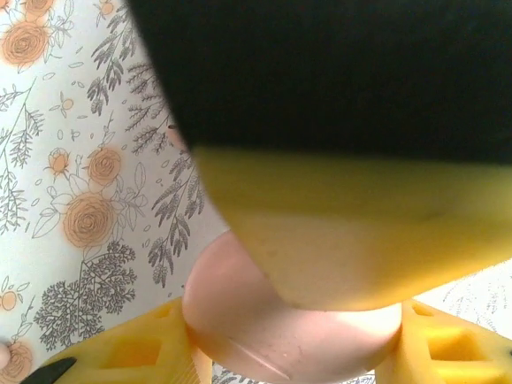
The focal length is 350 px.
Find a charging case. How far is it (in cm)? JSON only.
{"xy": [256, 323], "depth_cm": 6.6}
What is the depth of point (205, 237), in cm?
23.6
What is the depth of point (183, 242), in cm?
23.7
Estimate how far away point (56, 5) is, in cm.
29.7
